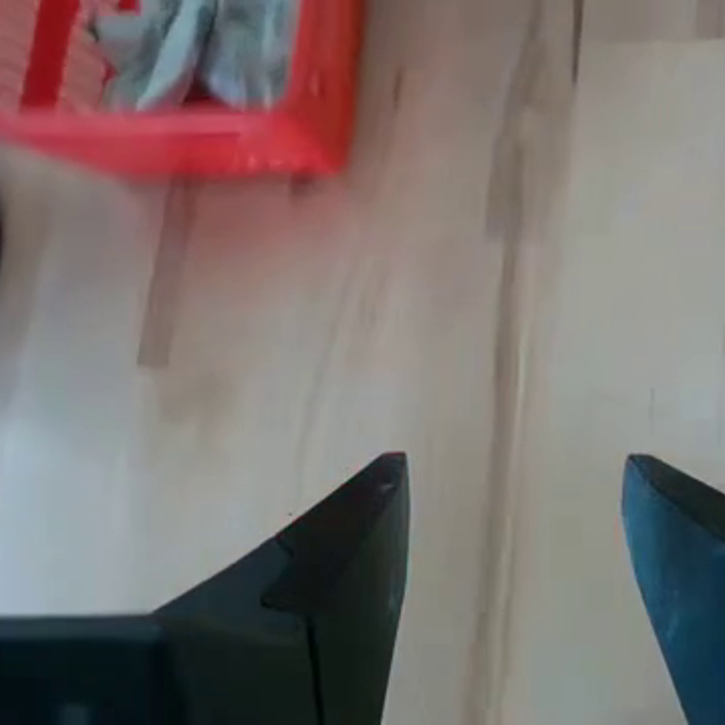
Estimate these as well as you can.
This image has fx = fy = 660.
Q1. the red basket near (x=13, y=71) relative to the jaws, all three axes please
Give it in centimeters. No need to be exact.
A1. 14 centimeters left; 7 centimeters up; 11 centimeters forward

